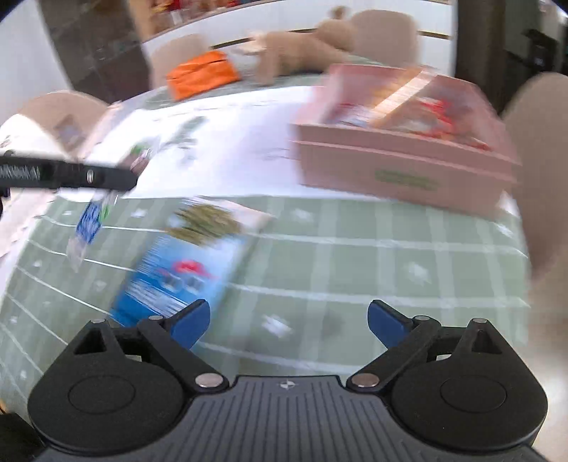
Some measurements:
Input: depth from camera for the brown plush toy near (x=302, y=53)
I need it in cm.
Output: approximately 42.3 centimetres
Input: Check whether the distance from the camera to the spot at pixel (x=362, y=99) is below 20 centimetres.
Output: nope
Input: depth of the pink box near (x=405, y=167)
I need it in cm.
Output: approximately 19.4 centimetres
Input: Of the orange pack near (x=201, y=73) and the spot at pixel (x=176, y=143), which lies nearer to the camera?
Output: the spot at pixel (x=176, y=143)
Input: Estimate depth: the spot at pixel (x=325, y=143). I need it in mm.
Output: approximately 207 millimetres
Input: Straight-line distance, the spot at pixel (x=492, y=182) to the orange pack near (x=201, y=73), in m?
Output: approximately 0.566 metres
